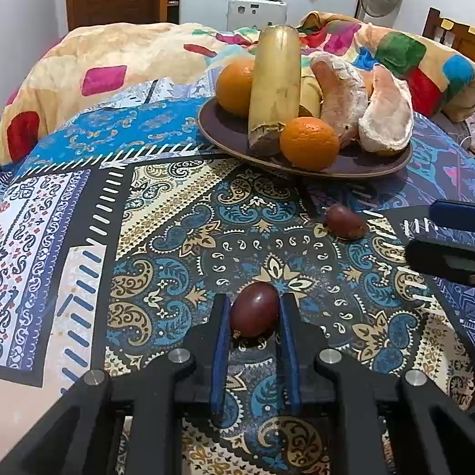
Compared with the long yellow-green fruit located at (276,73), does the small dark red fruit located at (253,315) have more room between it and the photo's top edge?
Answer:
yes
Does a band rising from the image's bottom edge touch the orange located at (309,143) before it touches the small dark red fruit located at (253,315)?
Answer:
no
